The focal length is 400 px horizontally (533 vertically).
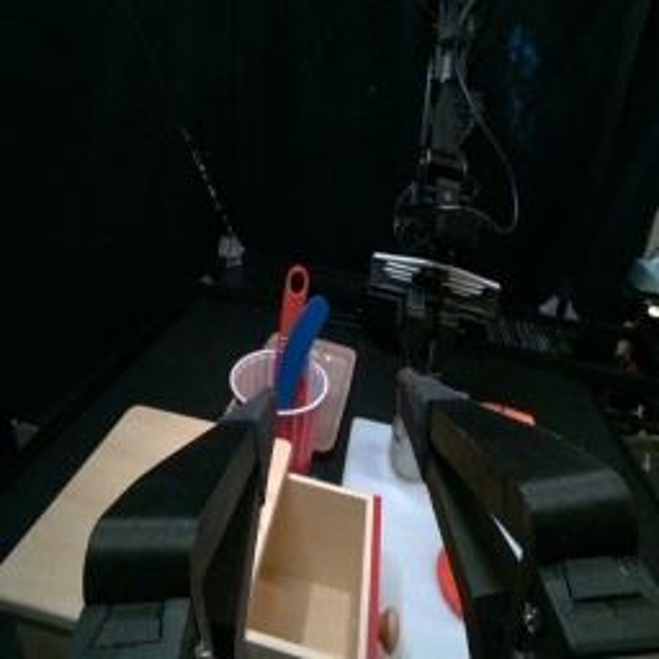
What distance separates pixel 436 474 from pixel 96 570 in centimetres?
7.8

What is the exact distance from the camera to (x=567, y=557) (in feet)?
0.204

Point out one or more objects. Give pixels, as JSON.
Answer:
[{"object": "open drawer", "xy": [305, 580]}]

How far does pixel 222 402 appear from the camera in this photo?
1.852ft

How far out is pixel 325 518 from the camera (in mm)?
360

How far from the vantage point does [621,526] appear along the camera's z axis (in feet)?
0.202

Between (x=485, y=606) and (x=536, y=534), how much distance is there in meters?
0.034

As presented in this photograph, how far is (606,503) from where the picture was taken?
0.205 ft

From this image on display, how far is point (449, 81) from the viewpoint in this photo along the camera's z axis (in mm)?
512

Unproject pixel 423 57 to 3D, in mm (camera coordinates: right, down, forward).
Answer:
(190, -414, 809)

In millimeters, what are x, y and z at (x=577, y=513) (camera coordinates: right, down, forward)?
(39, 21, 62)

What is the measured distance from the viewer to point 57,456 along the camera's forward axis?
46.2 cm

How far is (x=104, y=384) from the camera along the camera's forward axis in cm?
56.0
